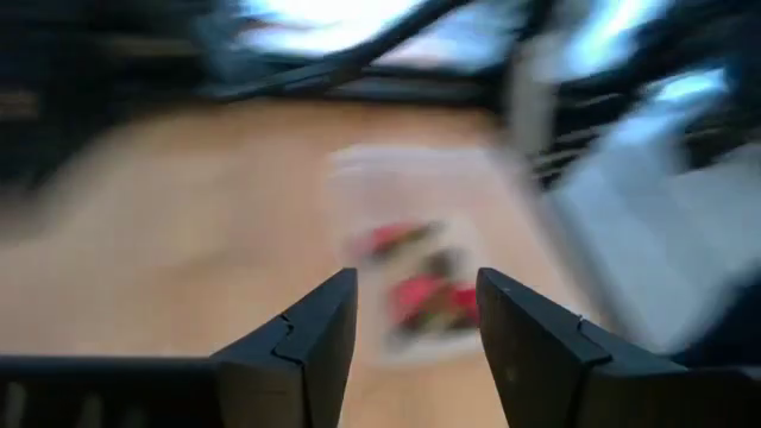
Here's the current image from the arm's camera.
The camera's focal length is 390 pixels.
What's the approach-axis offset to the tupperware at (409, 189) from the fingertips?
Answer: 28.3 cm
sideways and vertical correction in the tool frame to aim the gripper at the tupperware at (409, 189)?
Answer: 1.5 cm right, 5.2 cm down
